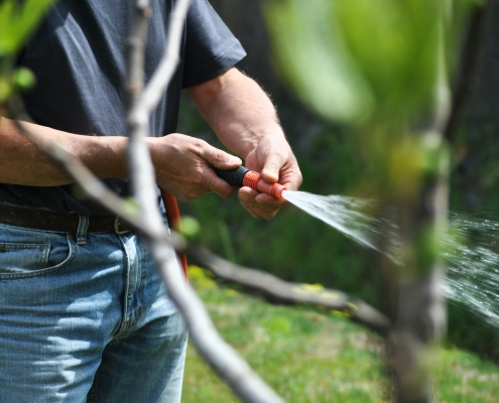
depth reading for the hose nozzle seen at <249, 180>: 1.6m
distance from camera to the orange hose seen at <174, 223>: 1.8m
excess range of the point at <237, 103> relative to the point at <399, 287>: 1.1m
